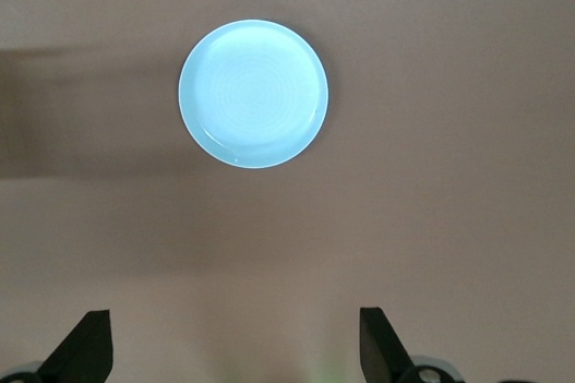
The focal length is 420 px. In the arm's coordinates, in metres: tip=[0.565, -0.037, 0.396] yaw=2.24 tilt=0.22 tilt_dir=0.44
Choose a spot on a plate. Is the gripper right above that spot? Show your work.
Plate: at (252, 85)
Going straight down, the gripper lands at: (267, 108)
Error right in the picture ≈ -0.019 m
Error up in the picture ≈ 0.029 m
Picture right, in the arm's axes = (cos(yaw), sin(yaw)) = (cos(2.24), sin(2.24)) = (-0.620, 0.784)
Picture up, in the arm's axes = (-sin(yaw), cos(yaw)) = (-0.784, -0.620)
Move = error right · picture right + error up · picture up = -0.019 · (-0.620, 0.784) + 0.029 · (-0.784, -0.620) = (-0.011, -0.033) m
Goal = tip + move = (0.565, -0.037) + (-0.011, -0.033) = (0.554, -0.070) m
Length of the move = √((-0.011)² + (-0.033)²) = 0.035 m
Lined up (within 0.02 m)? 0.035 ≥ 0.02, so no
